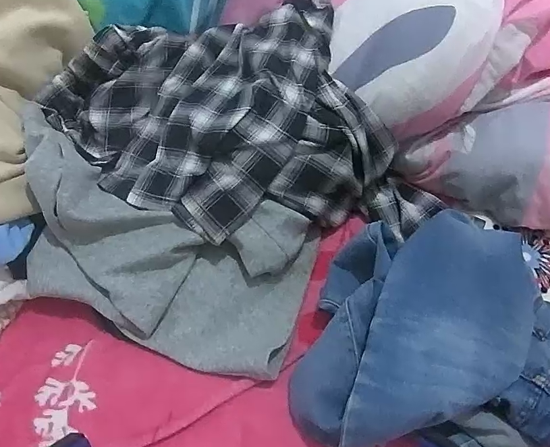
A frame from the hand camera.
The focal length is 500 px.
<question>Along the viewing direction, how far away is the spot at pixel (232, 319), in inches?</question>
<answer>about 22.4 inches</answer>
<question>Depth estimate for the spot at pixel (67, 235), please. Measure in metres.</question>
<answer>about 0.562 metres</answer>
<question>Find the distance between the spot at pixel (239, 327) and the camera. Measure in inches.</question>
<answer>about 22.2 inches</answer>
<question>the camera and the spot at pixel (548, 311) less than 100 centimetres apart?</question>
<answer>yes</answer>
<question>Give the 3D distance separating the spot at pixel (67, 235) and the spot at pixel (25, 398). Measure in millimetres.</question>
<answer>about 195 millimetres</answer>
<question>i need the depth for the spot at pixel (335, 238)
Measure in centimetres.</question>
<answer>about 66.8 centimetres</answer>
